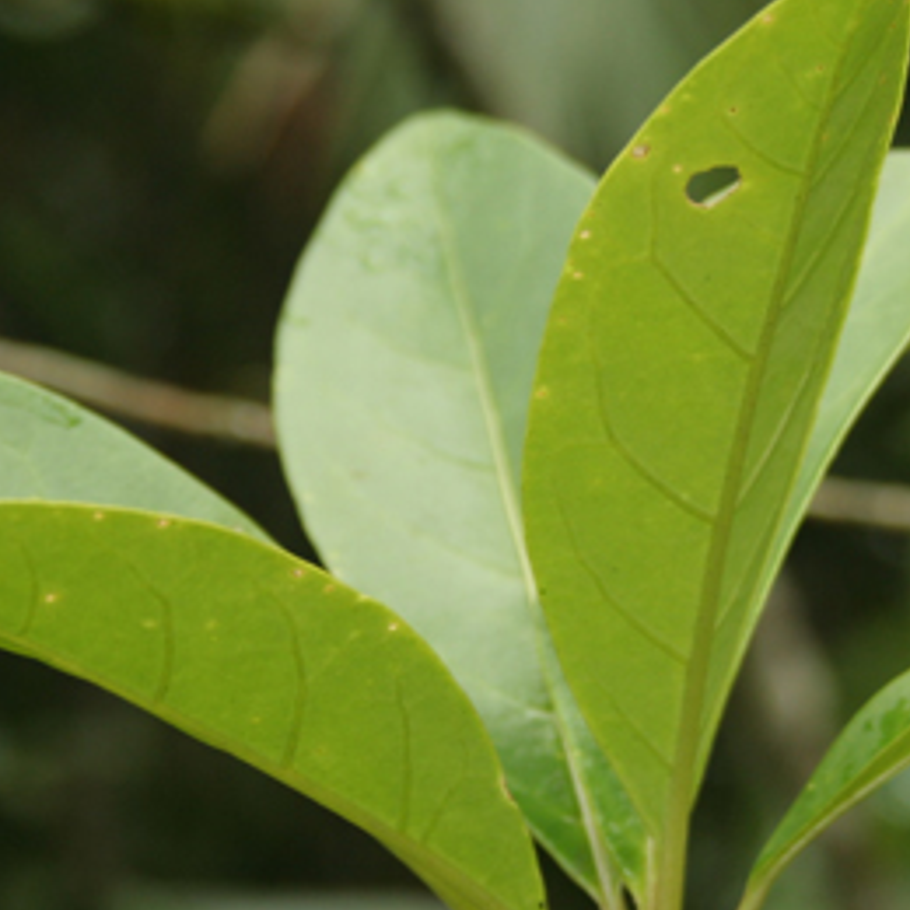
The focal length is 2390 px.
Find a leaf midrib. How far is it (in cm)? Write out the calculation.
Location: (736, 470)
Opposite edges: (673, 841), (848, 29)
Size in the image = √((848 − 673)² + (841 − 29)²) = 831 px
Physical size ≈ 8.7 cm
Distance = focal length × physical size / size in the image = 2390 × 8.7 / 831 = 25.0 cm
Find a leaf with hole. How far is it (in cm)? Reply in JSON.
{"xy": [705, 365], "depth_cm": 23.5}
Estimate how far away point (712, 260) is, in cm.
23.0
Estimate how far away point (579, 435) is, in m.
0.239
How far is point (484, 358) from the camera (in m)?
0.310
